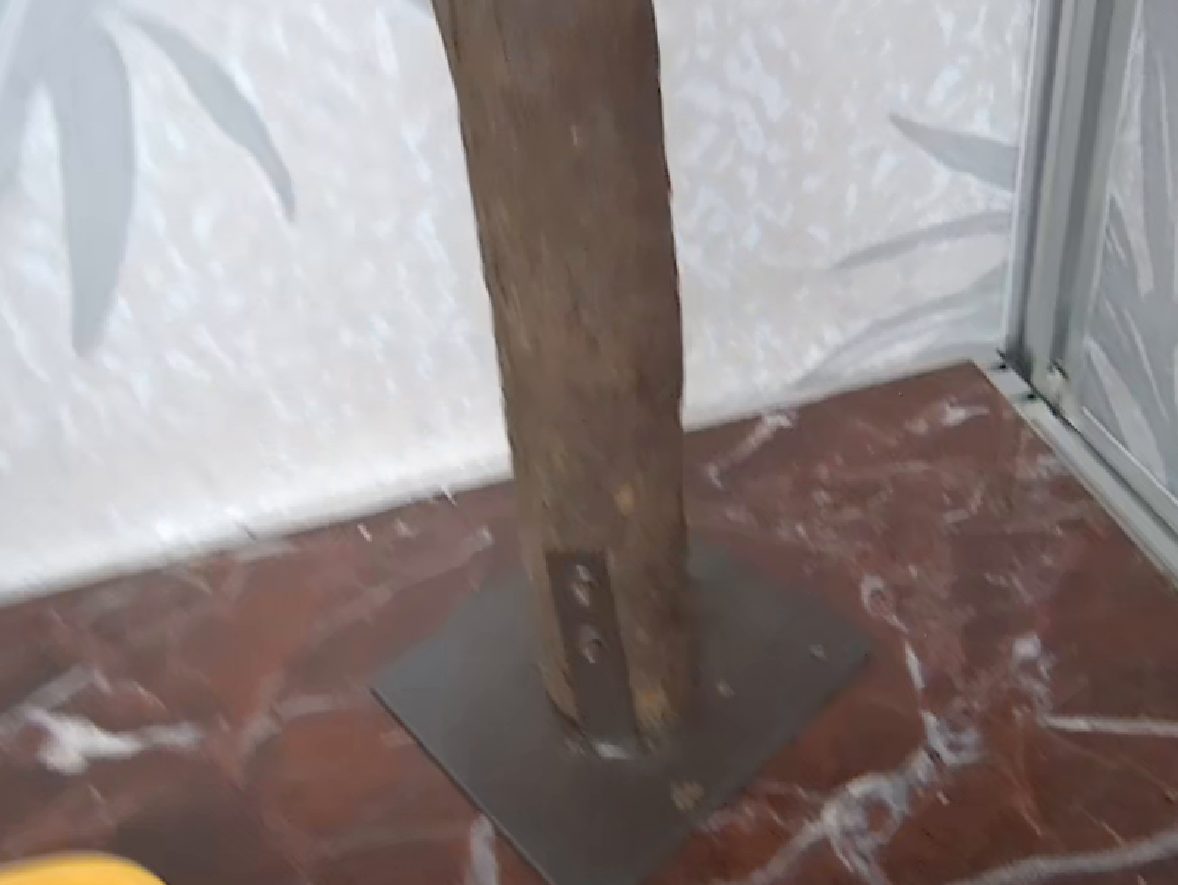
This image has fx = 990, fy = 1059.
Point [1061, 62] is 122 mm above the floor.
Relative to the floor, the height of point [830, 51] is 142 mm.
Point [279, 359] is 62 mm above the floor.
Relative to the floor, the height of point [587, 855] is 0 mm.
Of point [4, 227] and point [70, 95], point [70, 95] is higher.
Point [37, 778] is 0 mm above the floor.
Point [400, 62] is 175 mm above the floor.
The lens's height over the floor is 294 mm.
